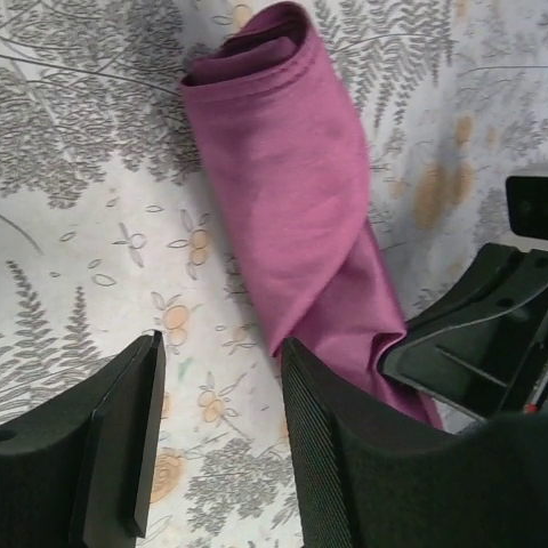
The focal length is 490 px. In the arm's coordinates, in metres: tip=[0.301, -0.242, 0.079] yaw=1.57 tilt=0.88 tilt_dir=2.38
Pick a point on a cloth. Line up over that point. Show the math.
Cloth: pixel (275, 122)
Spot straight below the gripper: (112, 289)
Gap right in the picture ≈ 0.043 m
Gap up in the picture ≈ 0.064 m
Picture right, in the arm's axes = (cos(yaw), sin(yaw)) = (cos(1.57), sin(1.57)) = (0.001, 1.000)
Picture up, in the arm's axes = (-sin(yaw), cos(yaw)) = (-1.000, 0.001)
Move = gap right × picture right + gap up × picture up = 0.043 × (0.001, 1.000) + 0.064 × (-1.000, 0.001) = (-0.064, 0.043) m
New position = tip + move = (0.301, -0.242) + (-0.064, 0.043) = (0.237, -0.199) m
Length of the move = √((-0.064)² + 0.043²) = 0.077 m
Already lined up (within 0.02 m)? 0.077 ≥ 0.02, so no
